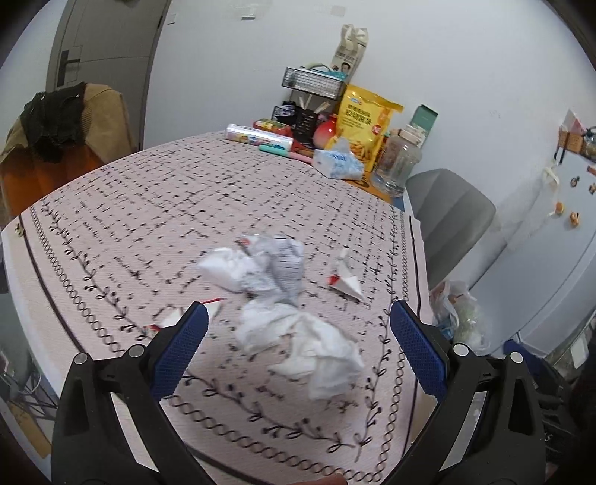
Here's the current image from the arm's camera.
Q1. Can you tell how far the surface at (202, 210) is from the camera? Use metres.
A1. 0.336 metres

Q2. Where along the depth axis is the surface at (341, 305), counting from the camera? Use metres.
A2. 0.276 metres

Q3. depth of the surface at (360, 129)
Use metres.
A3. 0.697 metres

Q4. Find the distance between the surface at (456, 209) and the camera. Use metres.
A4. 0.772 metres

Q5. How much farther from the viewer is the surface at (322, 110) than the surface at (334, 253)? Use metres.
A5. 0.480 metres

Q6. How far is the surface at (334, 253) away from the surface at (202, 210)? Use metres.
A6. 0.218 metres

